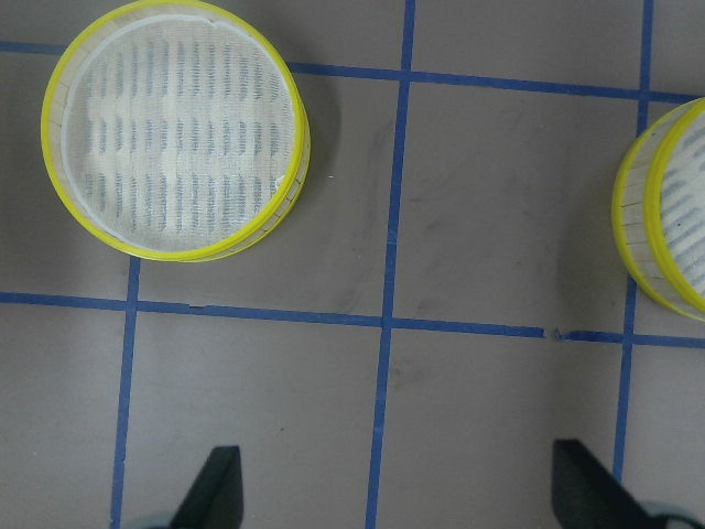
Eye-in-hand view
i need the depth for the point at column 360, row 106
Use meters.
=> 0.489
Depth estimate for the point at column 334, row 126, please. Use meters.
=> 0.488
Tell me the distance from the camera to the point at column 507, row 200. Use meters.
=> 0.494
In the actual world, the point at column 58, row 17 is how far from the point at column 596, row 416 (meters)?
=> 0.643
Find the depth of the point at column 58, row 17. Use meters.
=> 0.479
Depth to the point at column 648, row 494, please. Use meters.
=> 0.498
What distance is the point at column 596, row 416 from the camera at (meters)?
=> 0.497
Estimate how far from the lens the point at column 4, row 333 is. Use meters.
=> 0.480
